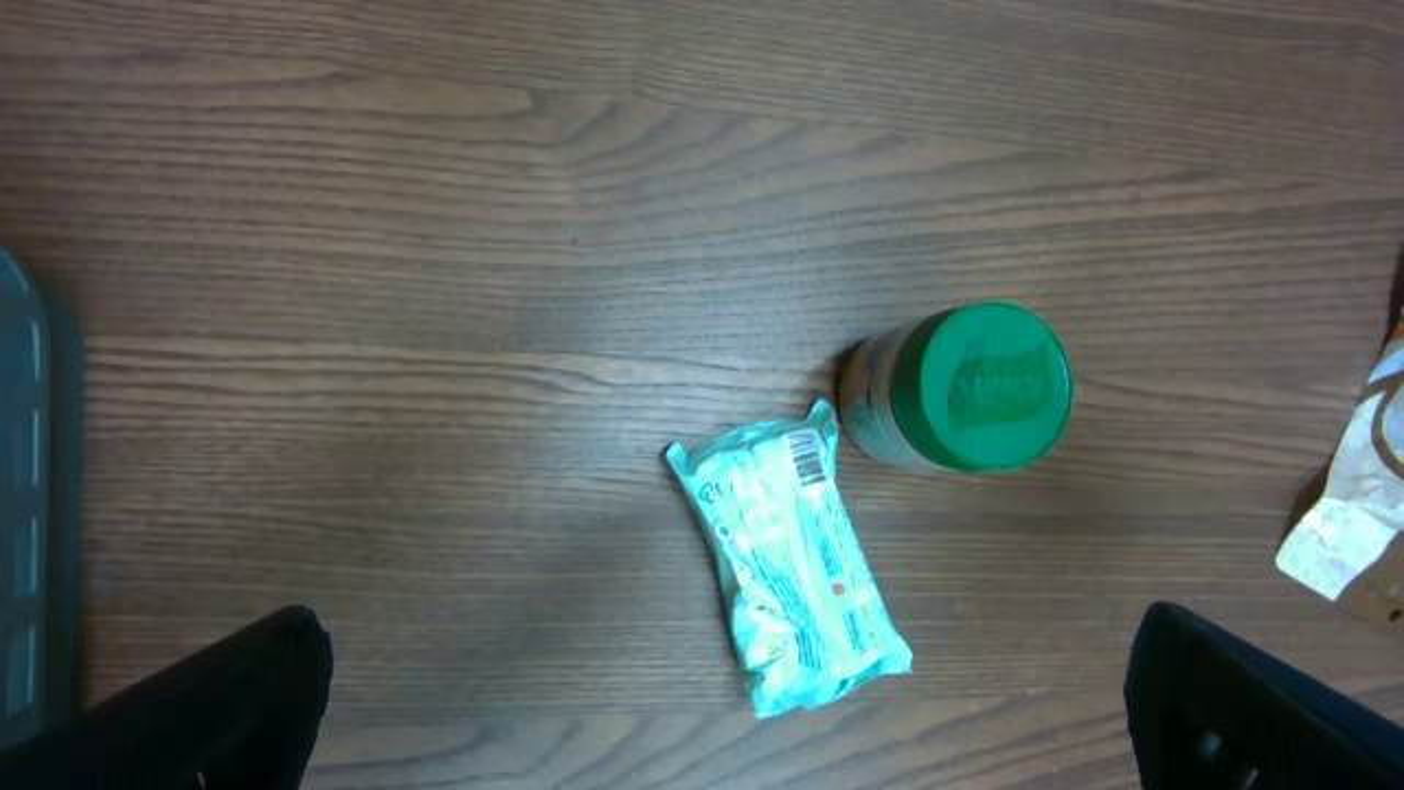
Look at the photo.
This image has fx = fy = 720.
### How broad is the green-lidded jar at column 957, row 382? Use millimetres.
~60 mm

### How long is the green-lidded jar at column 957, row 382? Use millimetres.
~95 mm

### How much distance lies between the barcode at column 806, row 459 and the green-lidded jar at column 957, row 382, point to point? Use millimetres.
~78 mm

